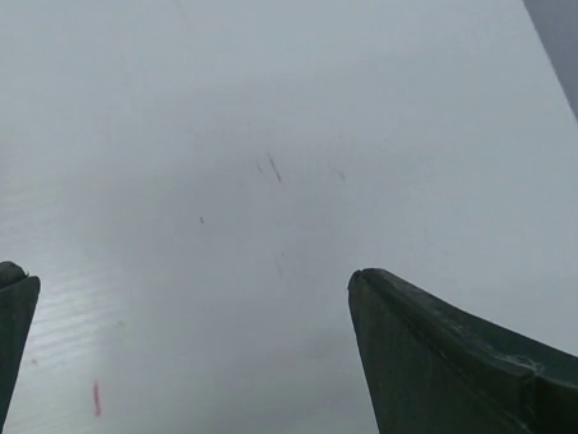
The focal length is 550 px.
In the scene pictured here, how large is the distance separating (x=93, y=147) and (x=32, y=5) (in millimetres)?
93

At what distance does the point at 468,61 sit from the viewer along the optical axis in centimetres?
35.4

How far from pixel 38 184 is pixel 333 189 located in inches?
6.10

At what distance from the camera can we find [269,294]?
0.917 feet

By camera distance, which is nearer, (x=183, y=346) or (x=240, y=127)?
(x=183, y=346)

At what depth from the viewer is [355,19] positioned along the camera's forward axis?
1.122ft

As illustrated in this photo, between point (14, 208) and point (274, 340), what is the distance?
0.476 feet

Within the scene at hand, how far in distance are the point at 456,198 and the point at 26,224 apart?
0.756 feet

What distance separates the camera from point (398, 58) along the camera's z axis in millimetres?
342

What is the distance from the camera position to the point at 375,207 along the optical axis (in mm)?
308

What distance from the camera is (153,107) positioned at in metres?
0.291

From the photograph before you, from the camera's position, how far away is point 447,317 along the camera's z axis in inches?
4.49

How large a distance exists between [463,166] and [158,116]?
0.570 feet

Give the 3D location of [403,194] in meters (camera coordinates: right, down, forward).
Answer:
(0.061, -0.012, 0.315)

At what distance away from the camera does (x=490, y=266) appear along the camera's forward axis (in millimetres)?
316

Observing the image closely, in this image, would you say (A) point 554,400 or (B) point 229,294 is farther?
(B) point 229,294

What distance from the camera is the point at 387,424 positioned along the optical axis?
0.130 meters

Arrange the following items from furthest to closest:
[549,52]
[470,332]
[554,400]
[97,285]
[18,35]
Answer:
[549,52]
[18,35]
[97,285]
[470,332]
[554,400]

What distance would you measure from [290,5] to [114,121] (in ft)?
0.426

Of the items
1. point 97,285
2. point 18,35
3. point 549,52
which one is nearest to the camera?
point 97,285

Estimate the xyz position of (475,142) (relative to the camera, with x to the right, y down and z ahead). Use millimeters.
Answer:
(105, -43, 337)

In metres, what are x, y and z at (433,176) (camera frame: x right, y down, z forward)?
(0.078, -0.022, 0.323)

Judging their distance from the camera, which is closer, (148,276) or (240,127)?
(148,276)
